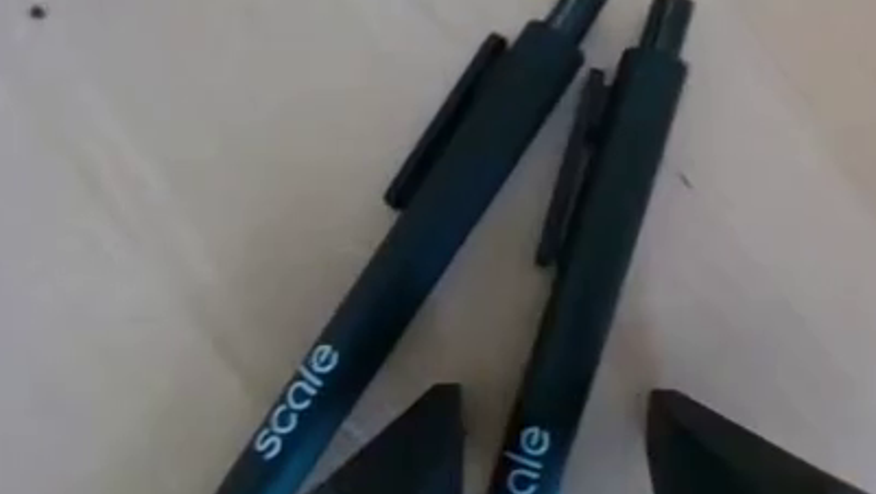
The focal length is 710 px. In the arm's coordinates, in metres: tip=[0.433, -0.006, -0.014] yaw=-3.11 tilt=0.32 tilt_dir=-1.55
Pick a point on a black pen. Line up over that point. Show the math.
Black pen: pixel (612, 154)
Where the gripper would land: (551, 425)
Error right in the image ≈ 0.007 m
Error up in the image ≈ 0.040 m
Image right, in the arm's axes = (cos(yaw), sin(yaw)) = (cos(-3.11), sin(-3.11)) = (-1.000, -0.032)
Image up, in the arm's axes = (-sin(yaw), cos(yaw)) = (0.032, -1.000)
Move = error right * image right + error up * image up = 0.007 * (-1.000, -0.032) + 0.040 * (0.032, -1.000) = (-0.006, -0.040) m
Target = tip + move = (0.433, -0.006) + (-0.006, -0.040) = (0.427, -0.046) m
Distance to move = sqrt((-0.006)^2 + (-0.040)^2) = 0.040 m
Lined up before the move (within 0.02 m)? 0.040 >= 0.02, so no
